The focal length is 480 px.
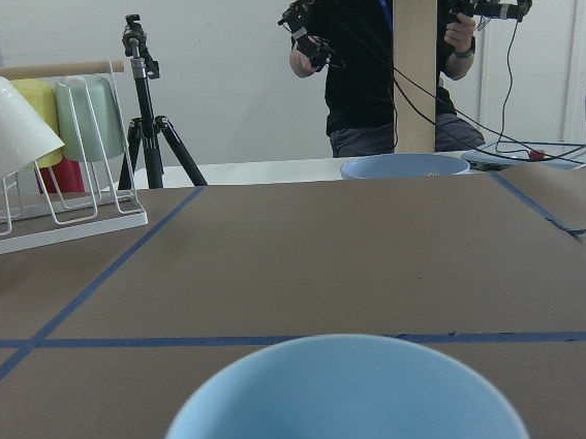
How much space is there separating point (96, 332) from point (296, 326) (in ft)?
0.44

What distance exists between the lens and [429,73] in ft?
3.84

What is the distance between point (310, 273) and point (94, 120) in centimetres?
30.7

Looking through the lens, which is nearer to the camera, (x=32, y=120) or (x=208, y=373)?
(x=208, y=373)

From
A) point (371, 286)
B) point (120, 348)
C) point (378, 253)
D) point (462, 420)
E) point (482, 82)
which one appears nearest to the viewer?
point (462, 420)

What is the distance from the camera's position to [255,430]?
0.13 meters

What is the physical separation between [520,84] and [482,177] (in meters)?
2.05

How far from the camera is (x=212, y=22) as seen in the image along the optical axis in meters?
2.36

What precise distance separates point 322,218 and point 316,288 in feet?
0.54

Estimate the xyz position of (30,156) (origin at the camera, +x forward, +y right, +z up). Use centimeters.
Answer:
(46.4, -25.1, 6.0)

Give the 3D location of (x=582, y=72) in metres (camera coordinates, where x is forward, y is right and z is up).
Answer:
(2.331, 1.409, 0.715)

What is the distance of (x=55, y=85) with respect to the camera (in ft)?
1.71

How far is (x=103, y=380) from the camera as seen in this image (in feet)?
0.88

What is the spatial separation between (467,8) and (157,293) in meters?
1.25

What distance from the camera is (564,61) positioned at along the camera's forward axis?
7.627 feet

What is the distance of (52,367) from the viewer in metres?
0.28

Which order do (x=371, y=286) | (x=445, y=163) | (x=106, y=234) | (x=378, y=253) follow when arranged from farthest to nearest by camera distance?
(x=445, y=163)
(x=106, y=234)
(x=378, y=253)
(x=371, y=286)

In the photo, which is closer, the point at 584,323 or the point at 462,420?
the point at 462,420

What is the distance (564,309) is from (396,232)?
177mm

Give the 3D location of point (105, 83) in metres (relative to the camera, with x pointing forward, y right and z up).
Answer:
(0.534, -0.205, 0.150)

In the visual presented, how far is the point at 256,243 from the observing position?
1.498 ft

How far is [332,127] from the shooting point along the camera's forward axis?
164.8cm

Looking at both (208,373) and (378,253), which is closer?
(208,373)
